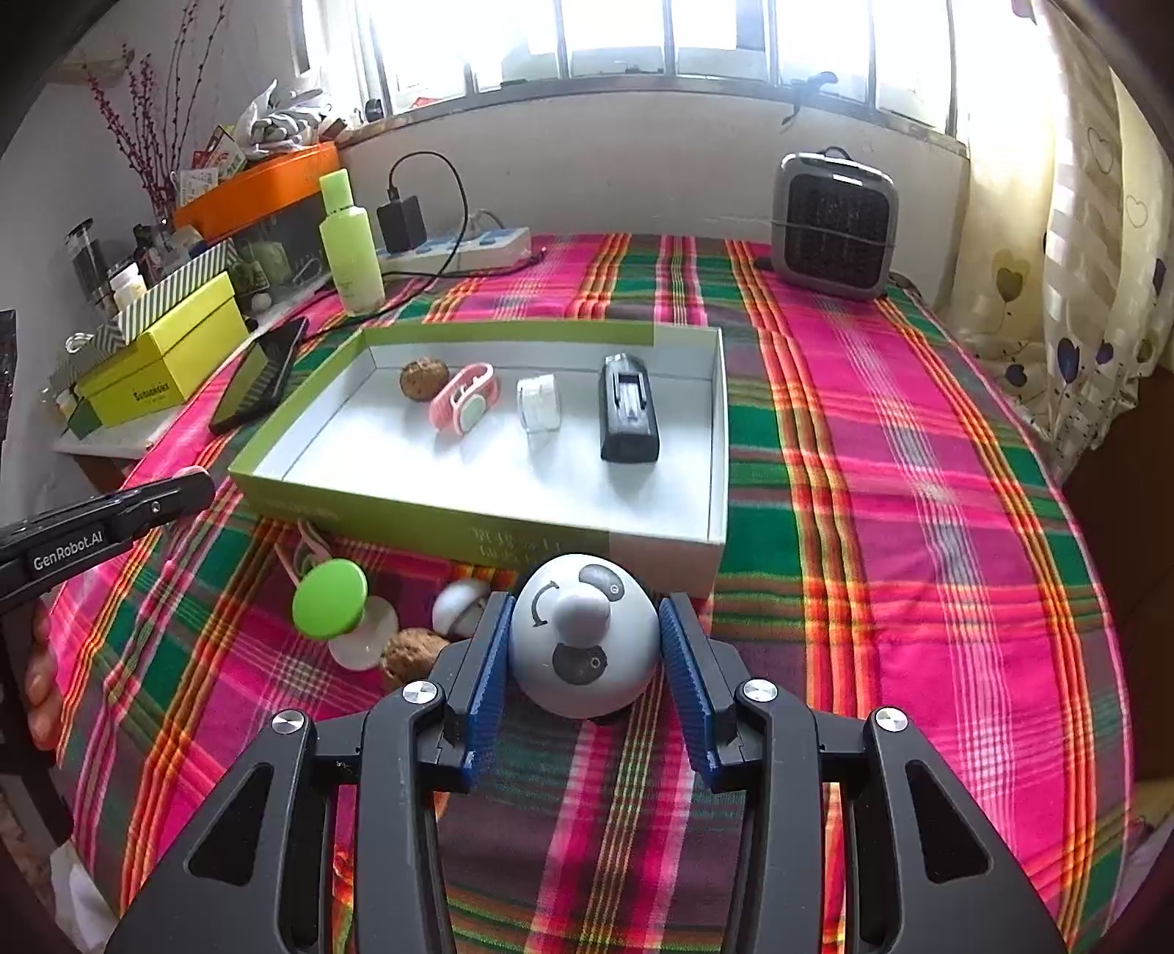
For the walnut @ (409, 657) to end up horizontally centred in the image, which way sideways does it need to move?
right
So to get the walnut to the pink clip, are we moving it closer to the camera or farther from the camera?
farther
Express, in the camera's frame, the shift needed to bring the walnut @ (409, 657) to the location of the white panda-faced dome @ (585, 634): left/right, up/down, forward/back. Report lengths in metres. Use signs: + is right and up and forward.
[0.054, 0.019, -0.026]
